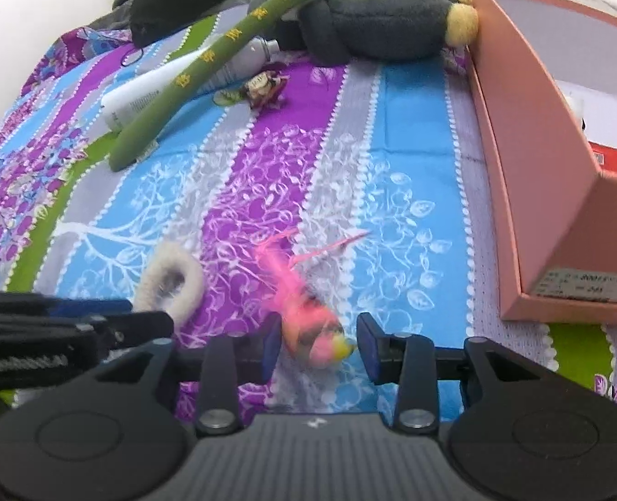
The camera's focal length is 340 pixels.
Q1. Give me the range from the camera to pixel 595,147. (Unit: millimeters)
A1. Close to 212 mm.

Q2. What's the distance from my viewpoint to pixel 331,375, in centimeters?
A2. I'd estimate 18.0 cm.

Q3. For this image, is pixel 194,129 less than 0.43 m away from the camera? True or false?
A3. True.

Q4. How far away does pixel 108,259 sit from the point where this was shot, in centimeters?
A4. Its depth is about 25.2 cm.

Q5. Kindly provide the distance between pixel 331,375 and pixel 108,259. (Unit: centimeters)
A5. 20.4 cm or so.

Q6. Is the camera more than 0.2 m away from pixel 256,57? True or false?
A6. True.

